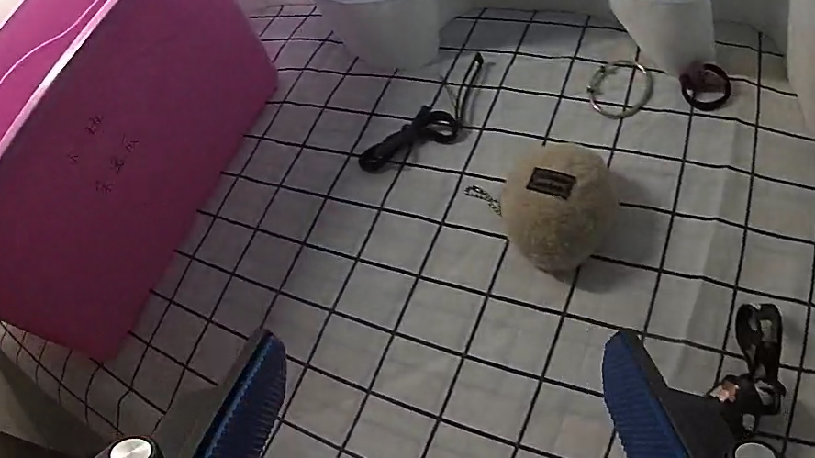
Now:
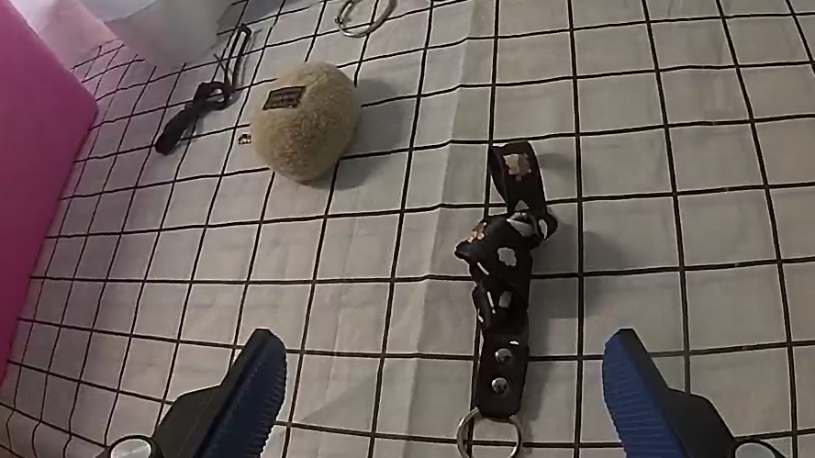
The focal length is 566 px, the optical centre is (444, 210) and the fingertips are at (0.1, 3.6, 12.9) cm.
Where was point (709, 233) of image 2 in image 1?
out of view
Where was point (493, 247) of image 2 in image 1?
[740, 412]
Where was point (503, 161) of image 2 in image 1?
[759, 326]
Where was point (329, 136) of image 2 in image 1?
[590, 238]
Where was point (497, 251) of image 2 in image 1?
[743, 416]
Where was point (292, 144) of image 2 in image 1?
[554, 239]
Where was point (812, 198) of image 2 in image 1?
out of view
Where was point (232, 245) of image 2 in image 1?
[450, 309]
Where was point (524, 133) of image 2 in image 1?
[766, 289]
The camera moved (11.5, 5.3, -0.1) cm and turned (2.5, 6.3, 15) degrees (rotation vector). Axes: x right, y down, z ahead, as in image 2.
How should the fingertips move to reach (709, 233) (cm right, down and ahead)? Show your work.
Same point in image 1: out of view, so can't triangulate
Depth ≈ 24.1 cm
Right of the camera ≈ 12.3 cm
Down from the camera ≈ 1.1 cm
From the fingertips = (right, down, depth) - fingertips = (12.3, 1.1, 24.1) - (0.1, 3.6, 12.9) = (12.2, -2.5, 11.2) cm
Between the fingers? no
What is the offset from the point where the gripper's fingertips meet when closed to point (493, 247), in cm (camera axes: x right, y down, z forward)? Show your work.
Same point in image 1: (740, 412)
Lens distortion: too large to triangulate
Depth ≈ 24.1 cm
Right of the camera = (x - centre x) × depth / focal length = (493 - 444) × 24.1 / 566 = 2.1 cm
Down from the camera = (y - centre y) × depth / focal length = (247 - 210) × 24.1 / 566 = 1.6 cm
From the fingertips = (right, down, depth) - fingertips = (2.1, 1.6, 24.1) - (0.1, 3.6, 12.9) = (2.0, -2.0, 11.2) cm
Between the fingers? no
